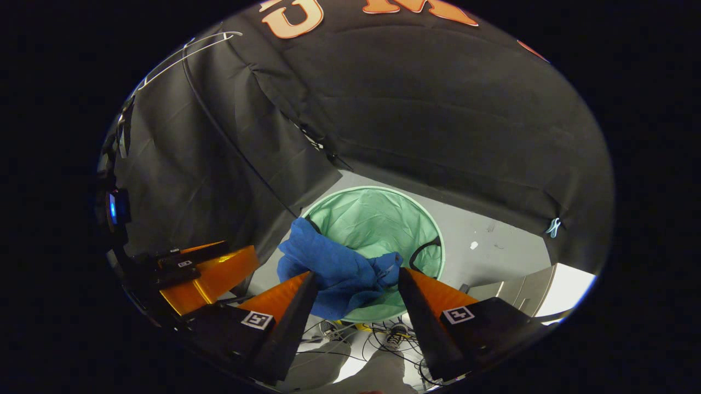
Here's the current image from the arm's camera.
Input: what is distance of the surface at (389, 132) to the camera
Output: Roughly 65 cm.
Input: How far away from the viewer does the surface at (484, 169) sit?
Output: I'd estimate 53 cm.
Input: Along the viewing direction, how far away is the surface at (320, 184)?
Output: I'd say 102 cm.
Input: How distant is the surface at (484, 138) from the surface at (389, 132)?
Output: About 38 cm, straight-line.
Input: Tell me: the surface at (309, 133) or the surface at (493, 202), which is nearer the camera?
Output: Going with the surface at (493, 202).
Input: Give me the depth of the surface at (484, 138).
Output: I'd say 43 cm.
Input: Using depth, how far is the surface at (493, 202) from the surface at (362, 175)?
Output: Looks like 75 cm.
